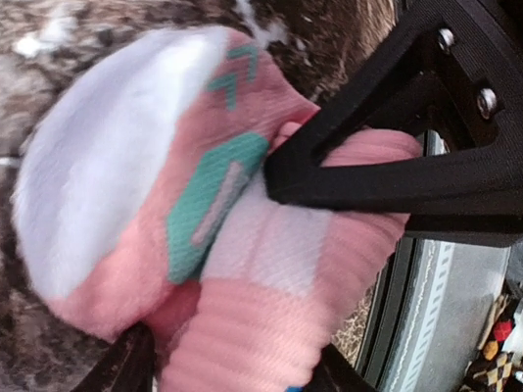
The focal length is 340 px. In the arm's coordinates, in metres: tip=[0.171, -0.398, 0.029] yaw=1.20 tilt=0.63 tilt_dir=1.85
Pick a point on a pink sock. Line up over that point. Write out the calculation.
Pink sock: at (289, 271)
Spot straight below the gripper: (194, 313)
Gap right in the picture ≈ 0.002 m
Gap up in the picture ≈ 0.031 m
Picture right, in the arm's axes = (cos(yaw), sin(yaw)) = (cos(1.20), sin(1.20)) = (0.362, 0.932)
Picture up, in the arm's axes = (-sin(yaw), cos(yaw)) = (-0.932, 0.362)
Move = gap right × picture right + gap up × picture up = 0.002 × (0.362, 0.932) + 0.031 × (-0.932, 0.362) = (-0.028, 0.013) m
Target = tip + move = (0.171, -0.398) + (-0.028, 0.013) = (0.143, -0.385) m
Length of the move = √((-0.028)² + 0.013²) = 0.031 m
Lined up before the move (within 0.02 m)? 0.031 ≥ 0.02, so no
